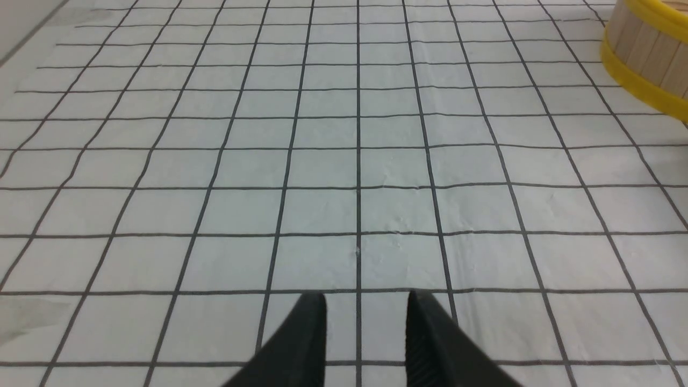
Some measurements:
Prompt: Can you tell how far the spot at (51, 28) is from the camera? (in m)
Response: 0.474m.

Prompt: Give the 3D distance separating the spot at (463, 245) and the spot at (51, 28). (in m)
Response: 0.451m.

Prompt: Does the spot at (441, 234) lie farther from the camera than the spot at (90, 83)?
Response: No.

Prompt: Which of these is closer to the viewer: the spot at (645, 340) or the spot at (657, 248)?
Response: The spot at (645, 340).

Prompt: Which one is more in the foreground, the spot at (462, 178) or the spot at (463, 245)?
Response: The spot at (463, 245).

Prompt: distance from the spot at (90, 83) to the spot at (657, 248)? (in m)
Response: 0.418m.

